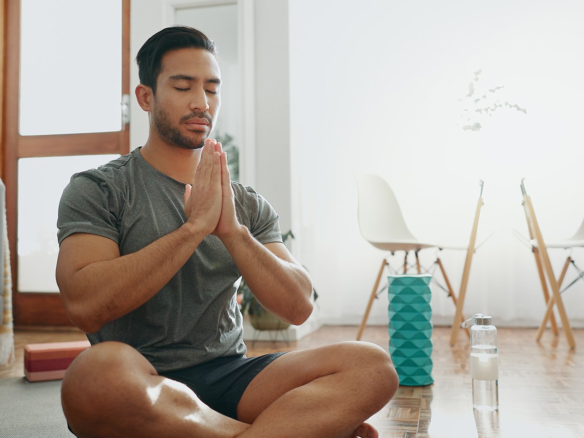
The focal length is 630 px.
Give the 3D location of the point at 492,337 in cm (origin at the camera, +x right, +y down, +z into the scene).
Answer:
(65, 39, 207)

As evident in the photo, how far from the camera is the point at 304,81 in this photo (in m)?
4.27

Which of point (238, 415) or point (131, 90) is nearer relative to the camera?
point (238, 415)

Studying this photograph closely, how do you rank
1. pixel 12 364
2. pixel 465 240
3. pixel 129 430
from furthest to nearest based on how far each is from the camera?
pixel 465 240 > pixel 12 364 > pixel 129 430

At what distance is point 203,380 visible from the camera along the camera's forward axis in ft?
4.27

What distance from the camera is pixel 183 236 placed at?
122 centimetres

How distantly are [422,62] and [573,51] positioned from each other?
949 millimetres

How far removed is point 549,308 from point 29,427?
2.82 meters

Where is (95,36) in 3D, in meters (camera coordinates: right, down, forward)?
(-1.37, -1.27, 4.30)

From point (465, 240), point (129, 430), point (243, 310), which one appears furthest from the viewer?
point (465, 240)

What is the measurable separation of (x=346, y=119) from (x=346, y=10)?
77 centimetres

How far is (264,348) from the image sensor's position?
3298 mm

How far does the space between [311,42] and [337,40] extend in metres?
0.19

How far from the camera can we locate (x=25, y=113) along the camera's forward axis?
4.35 meters

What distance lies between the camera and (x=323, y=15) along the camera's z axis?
4.45 meters

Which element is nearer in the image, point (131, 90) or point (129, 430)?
point (129, 430)

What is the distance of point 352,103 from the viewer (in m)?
4.40

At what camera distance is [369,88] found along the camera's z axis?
14.4ft

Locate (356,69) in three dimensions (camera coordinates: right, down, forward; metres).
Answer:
(0.45, -1.05, 4.40)

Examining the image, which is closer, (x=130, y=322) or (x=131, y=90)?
(x=130, y=322)

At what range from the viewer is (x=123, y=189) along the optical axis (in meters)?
1.35

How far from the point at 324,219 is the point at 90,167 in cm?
167

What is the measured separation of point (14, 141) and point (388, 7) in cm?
279
